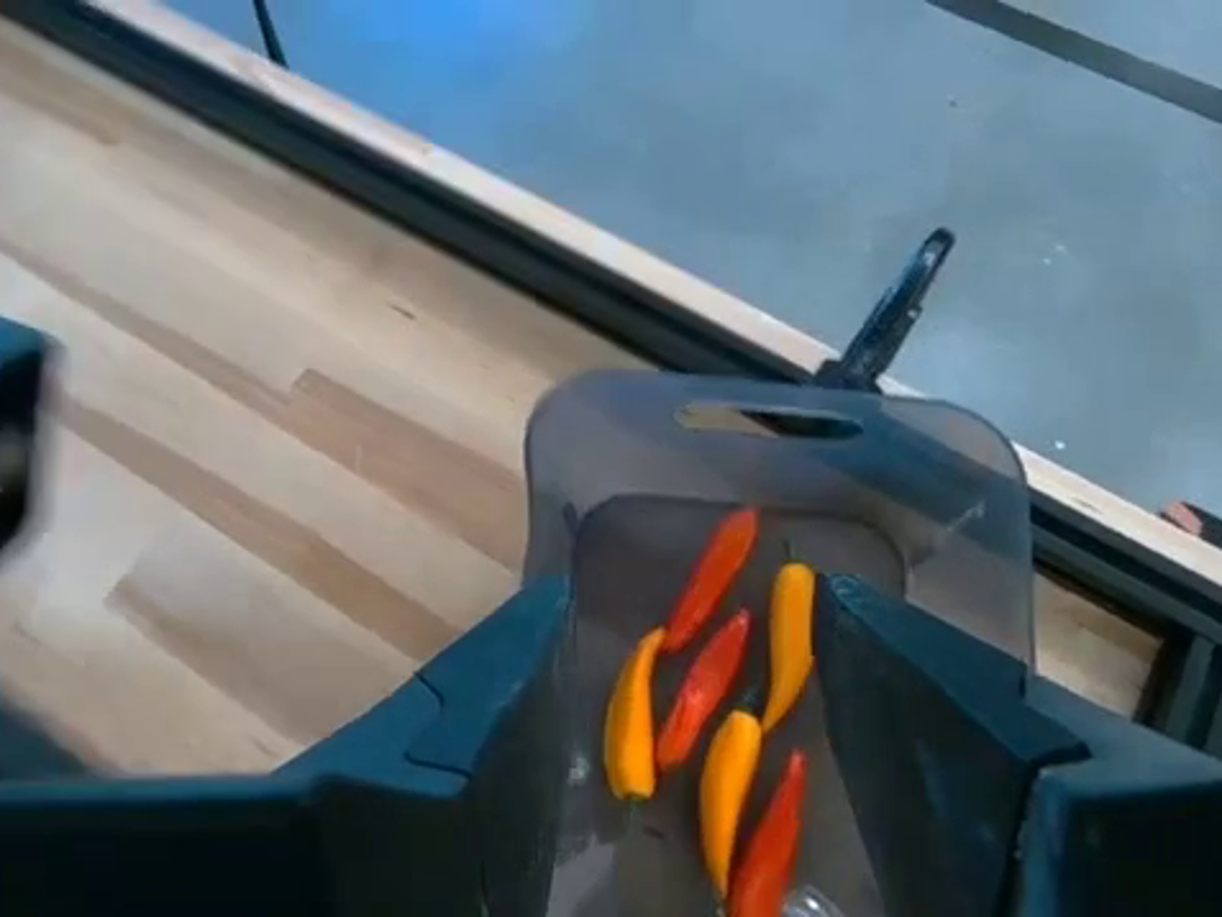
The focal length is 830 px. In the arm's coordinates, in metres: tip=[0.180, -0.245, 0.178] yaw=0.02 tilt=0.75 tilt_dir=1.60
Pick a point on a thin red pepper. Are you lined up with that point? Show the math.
Thin red pepper: pixel (716, 664)
Spot straight below the gripper: (673, 721)
Gap right in the image ≈ 0.014 m
Gap up in the image ≈ 0.019 m
Image right, in the arm's axes = (cos(yaw), sin(yaw)) = (cos(0.02), sin(0.02)) = (1.000, 0.020)
Image up, in the arm's axes = (-sin(yaw), cos(yaw)) = (-0.020, 1.000)
Move = gap right × image right + gap up × image up = 0.014 × (1.000, 0.020) + 0.019 × (-0.020, 1.000) = (0.014, 0.019) m
Target = tip + move = (0.180, -0.245) + (0.014, 0.019) = (0.194, -0.226) m
Length of the move = √(0.014² + 0.019²) = 0.024 m
Lined up (within 0.02 m)? 0.024 ≥ 0.02, so no
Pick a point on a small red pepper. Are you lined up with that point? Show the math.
Small red pepper: pixel (762, 879)
Spot straight below the gripper: (673, 721)
Gap right in the image ≈ 0.026 m
Gap up in the image ≈ -0.047 m
Image right, in the arm's axes = (cos(yaw), sin(yaw)) = (cos(0.02), sin(0.02)) = (1.000, 0.020)
Image up, in the arm's axes = (-sin(yaw), cos(yaw)) = (-0.020, 1.000)
Move = gap right × image right + gap up × image up = 0.026 × (1.000, 0.020) + (-0.047) × (-0.020, 1.000) = (0.027, -0.046) m
Target = tip + move = (0.180, -0.245) + (0.027, -0.046) = (0.207, -0.291) m
Length of the move = √(0.027² + (-0.046)²) = 0.053 m
Lined up (within 0.02 m)? 0.053 ≥ 0.02, so no
